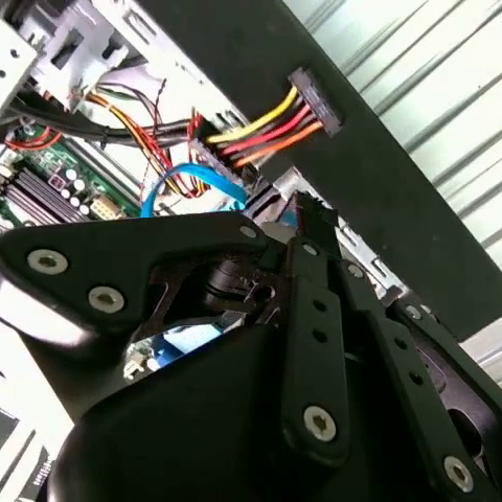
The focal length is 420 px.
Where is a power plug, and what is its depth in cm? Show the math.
Location: (313, 105)
Opposite edges: (297, 70), (338, 130)
Size in the image = sqrt((338 - 297)^2 + (130 - 70)^2) = 73 px
True size: about 2.4 cm
Distance = focal length * true size / size in the image = 420 * 2.4 / 73 = 13.8 cm
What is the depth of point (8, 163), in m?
0.32
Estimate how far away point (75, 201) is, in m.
0.33
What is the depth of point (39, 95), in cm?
23.3
